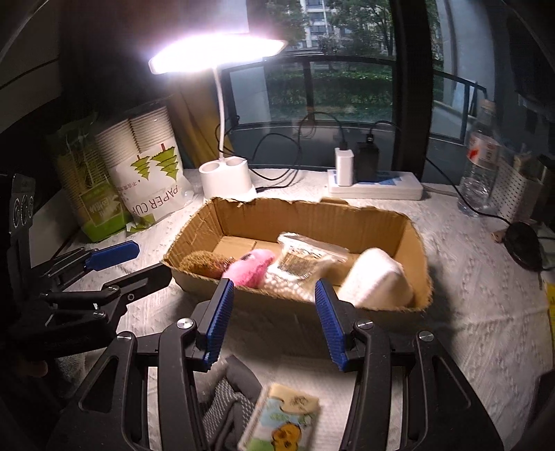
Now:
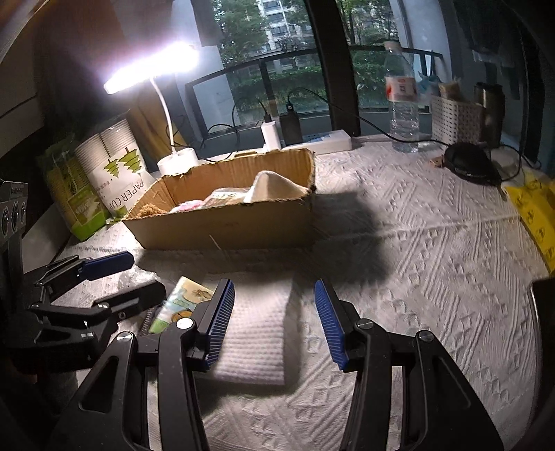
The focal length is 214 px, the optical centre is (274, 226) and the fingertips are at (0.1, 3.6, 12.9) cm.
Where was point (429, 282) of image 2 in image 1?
[481, 375]
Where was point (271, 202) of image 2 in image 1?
[397, 312]
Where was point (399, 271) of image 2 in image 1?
[463, 365]
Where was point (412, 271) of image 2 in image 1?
[471, 366]
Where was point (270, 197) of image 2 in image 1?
[395, 305]
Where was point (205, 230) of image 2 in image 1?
[291, 311]
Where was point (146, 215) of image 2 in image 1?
[204, 274]
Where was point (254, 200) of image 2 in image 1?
[378, 307]
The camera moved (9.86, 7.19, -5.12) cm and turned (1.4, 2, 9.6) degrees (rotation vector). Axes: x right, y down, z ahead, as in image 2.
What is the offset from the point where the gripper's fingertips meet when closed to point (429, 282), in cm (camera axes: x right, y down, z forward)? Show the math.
Same point in image 1: (481, 375)
Lens distortion: too large to triangulate
Depth: about 15.2 cm
Right of the camera: about 14.2 cm
Down from the camera: about 5.0 cm
Offset = (right, down, depth) - fingertips = (14.2, 5.0, 15.2) - (0.1, 3.6, 12.9) = (14.1, 1.4, 2.3) cm
Would the fingertips close on that exact spot? no
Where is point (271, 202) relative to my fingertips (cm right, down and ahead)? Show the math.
Same point in image 1: (397, 312)
Lens distortion: too large to triangulate
Depth: about 18.6 cm
Right of the camera = (x - centre x) * depth / focal length = (271 - 274) * 18.6 / 214 = -0.3 cm
Down from the camera = (y - centre y) * depth / focal length = (202 - 226) * 18.6 / 214 = -2.1 cm
Offset = (right, down, depth) - fingertips = (-0.3, -2.1, 18.6) - (0.1, 3.6, 12.9) = (-0.4, -5.7, 5.7) cm
Would the fingertips close on that exact spot? no
